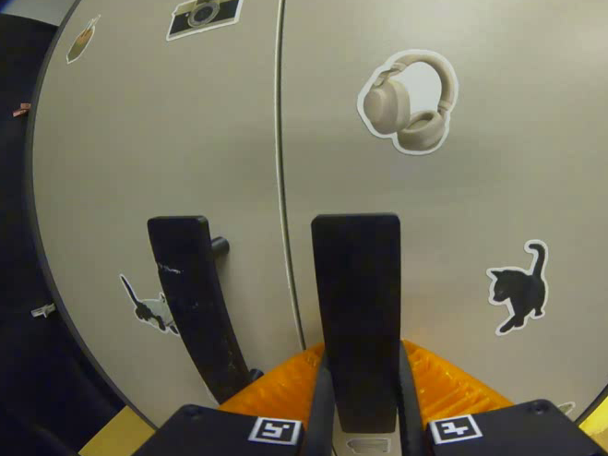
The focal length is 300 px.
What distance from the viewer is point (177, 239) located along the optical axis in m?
0.109

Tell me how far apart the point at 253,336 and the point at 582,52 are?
0.262m

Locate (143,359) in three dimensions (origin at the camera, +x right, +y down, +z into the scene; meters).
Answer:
(-0.141, 0.124, 0.199)

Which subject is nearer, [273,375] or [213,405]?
[273,375]

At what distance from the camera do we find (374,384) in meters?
0.106

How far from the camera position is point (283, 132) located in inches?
4.94

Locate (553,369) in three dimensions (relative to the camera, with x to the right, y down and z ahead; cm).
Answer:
(15.7, 11.5, 12.3)

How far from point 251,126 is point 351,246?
0.079m

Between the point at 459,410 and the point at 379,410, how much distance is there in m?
0.058

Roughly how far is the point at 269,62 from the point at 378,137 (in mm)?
66

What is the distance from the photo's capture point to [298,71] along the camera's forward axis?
117mm

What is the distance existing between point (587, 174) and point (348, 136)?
4.87 inches

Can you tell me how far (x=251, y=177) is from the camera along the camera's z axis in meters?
0.134

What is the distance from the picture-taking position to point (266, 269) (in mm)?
145

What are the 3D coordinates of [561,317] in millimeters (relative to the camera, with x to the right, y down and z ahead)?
(143, 63, 115)

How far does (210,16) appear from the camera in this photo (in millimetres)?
118

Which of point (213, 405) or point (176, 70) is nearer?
point (176, 70)

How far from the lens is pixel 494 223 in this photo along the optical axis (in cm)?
11.3

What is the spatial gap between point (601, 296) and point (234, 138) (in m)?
0.231

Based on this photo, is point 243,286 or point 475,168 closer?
point 475,168

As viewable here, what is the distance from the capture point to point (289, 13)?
110 millimetres
